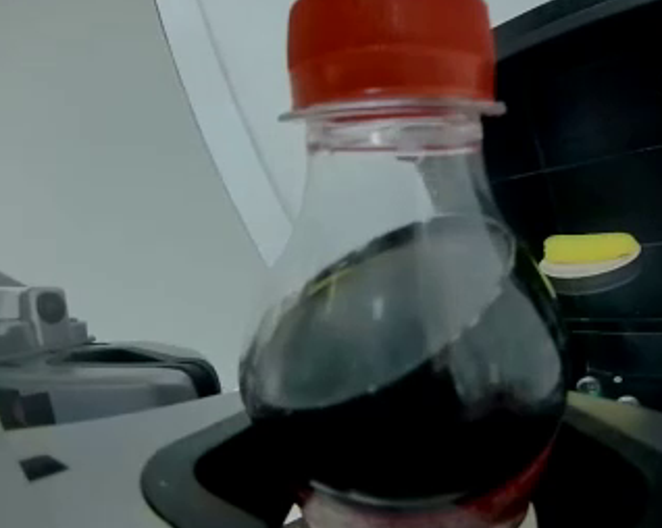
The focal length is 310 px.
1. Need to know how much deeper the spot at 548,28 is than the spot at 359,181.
11.7 centimeters
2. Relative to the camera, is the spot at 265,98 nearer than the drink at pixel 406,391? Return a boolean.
false
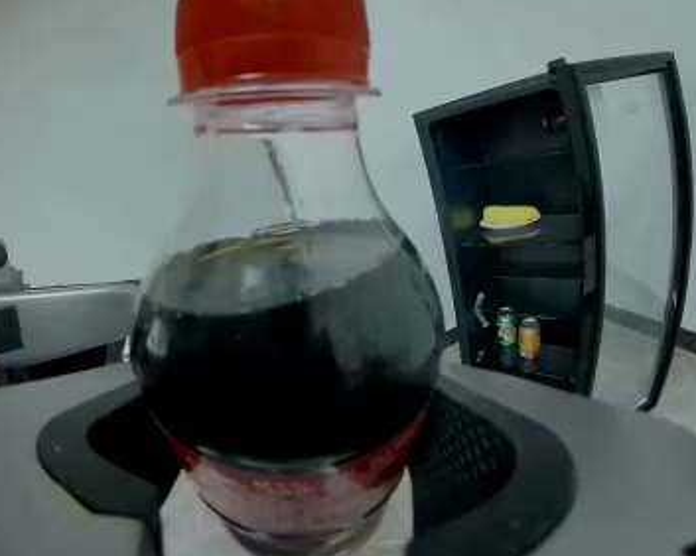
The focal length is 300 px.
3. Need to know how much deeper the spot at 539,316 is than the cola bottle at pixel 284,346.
94.5 centimeters
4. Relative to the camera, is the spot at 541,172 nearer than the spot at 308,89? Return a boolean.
false
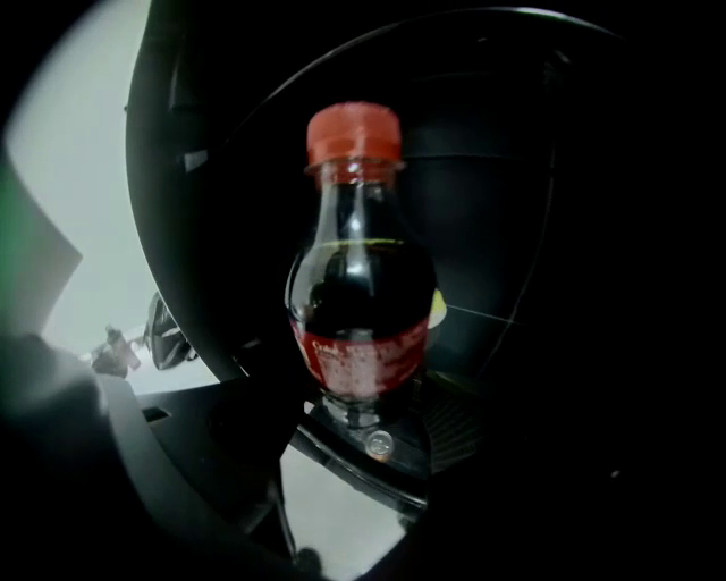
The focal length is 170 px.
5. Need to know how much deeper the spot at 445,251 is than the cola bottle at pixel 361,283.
17.5 centimeters
